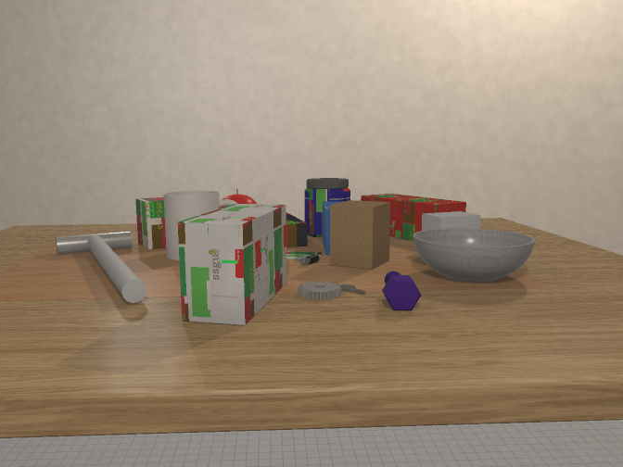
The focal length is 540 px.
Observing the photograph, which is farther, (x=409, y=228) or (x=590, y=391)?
(x=409, y=228)

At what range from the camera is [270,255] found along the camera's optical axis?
21.95 inches

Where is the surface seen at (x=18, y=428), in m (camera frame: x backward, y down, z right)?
(-0.346, 0.129, -0.194)

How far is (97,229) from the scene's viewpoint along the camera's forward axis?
105.6cm

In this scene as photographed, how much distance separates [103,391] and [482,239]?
524 millimetres

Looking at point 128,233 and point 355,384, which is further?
point 128,233

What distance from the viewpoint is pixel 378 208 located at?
2.309 ft

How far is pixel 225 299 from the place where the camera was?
48.2 centimetres

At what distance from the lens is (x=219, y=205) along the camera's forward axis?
2.582ft

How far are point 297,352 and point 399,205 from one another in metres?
0.553

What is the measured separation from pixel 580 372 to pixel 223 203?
0.535 m

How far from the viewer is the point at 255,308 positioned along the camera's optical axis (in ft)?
1.677

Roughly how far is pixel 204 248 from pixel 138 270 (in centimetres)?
26.2

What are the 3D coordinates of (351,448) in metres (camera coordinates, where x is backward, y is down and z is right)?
(-1.559, 0.623, 0.117)

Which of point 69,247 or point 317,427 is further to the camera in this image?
point 69,247

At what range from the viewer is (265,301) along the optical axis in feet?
1.789

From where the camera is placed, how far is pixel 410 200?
923mm
